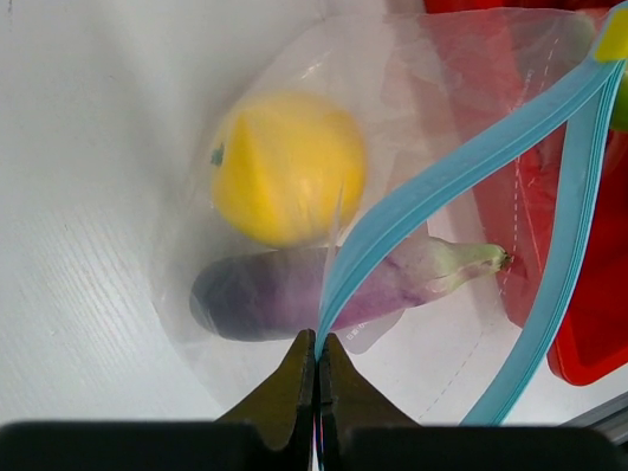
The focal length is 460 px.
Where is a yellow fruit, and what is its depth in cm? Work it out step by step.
Pixel: (290, 155)
Edge pixels: (214, 169), (364, 169)
Size in the image = 364 − 214 = 150 px
Physical size ≈ 7.3 cm
Distance from the camera = focal length × physical size ÷ size in the image = 460 × 7.3 ÷ 150 = 22.4 cm
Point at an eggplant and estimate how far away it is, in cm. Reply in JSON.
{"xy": [232, 285], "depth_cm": 26.8}
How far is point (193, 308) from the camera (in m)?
0.280
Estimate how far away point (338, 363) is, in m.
0.112
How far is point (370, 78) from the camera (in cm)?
27.8
